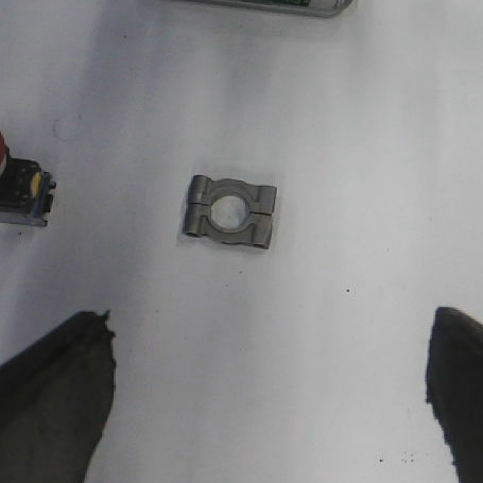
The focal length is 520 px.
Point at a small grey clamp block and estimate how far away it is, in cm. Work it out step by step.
Location: (255, 231)
Endpoints: (187, 205), (272, 217)
Apparent size = sqrt((272 - 187)**2 + (217 - 205)**2) = 86 px
Real size ~ 5.2 cm
Depth = focal length * real size / apparent size = 520 * 5.2 / 86 = 31.4 cm
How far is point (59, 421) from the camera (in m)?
0.086
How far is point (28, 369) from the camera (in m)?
0.083
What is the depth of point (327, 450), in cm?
28.6
